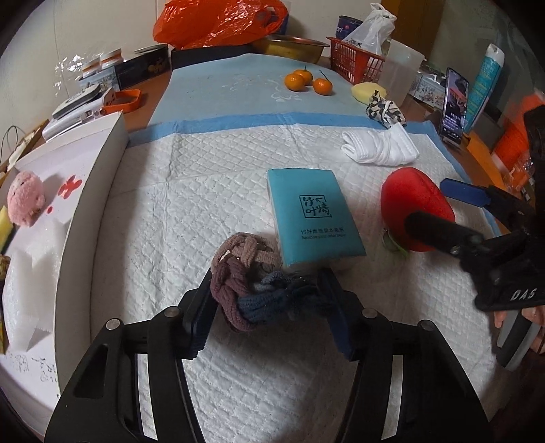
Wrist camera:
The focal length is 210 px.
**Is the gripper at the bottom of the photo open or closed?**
The gripper is partly open, with its fingers apart around a bundle of cloth.

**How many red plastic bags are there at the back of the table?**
There is one red plastic bag.

**how far is the teal tissue pack seen at column 312, row 214 from the spot at column 398, row 318 in real life
No need to be exact. Write numbers in words.**
Ninety-seven millimetres.

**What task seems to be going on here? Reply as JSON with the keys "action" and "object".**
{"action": "picking up", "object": "patterned cloth"}

**Tell me how far into the scene the teal tissue pack seen at column 312, row 214 sits, measured from the camera. No need to be exact. Write numbers in words.**
One hundred twenty-three millimetres.

